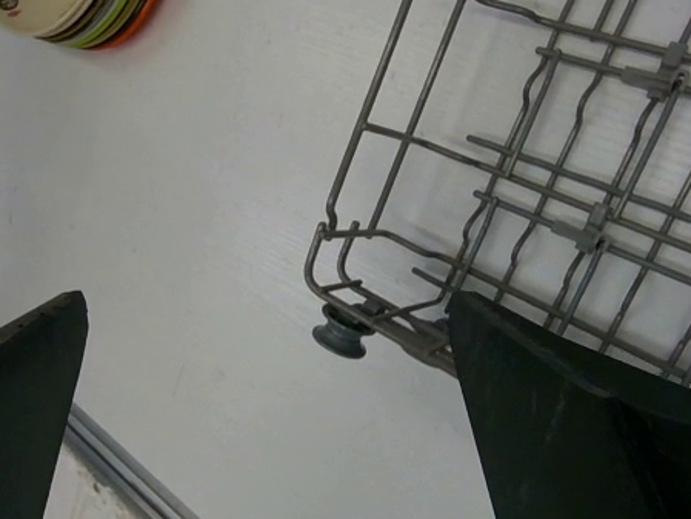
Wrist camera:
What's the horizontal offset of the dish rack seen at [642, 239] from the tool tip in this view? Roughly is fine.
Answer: right: 19 cm
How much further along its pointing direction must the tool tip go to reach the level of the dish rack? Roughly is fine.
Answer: 10 cm
